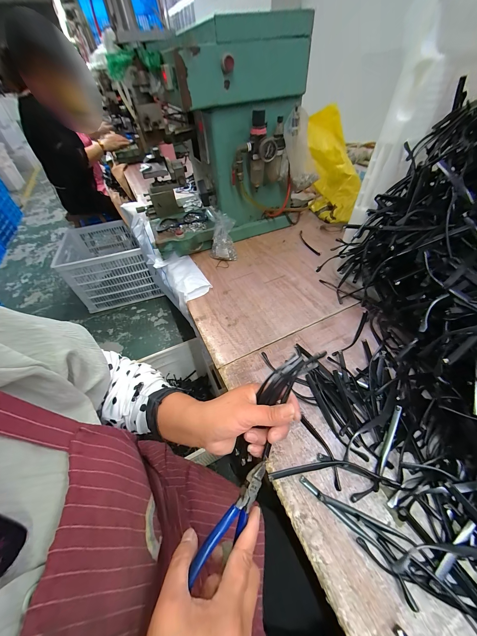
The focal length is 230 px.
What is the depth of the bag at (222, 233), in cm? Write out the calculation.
Opposite edges: (218, 210), (224, 260)
True span ≈ 13.7 cm
Apparent span = sqrt((224 - 218)^2 + (260 - 210)^2) = 50 px
Distance from the camera = focal length * true span / apparent span = 230 * 13.7 / 50 = 63.0 cm
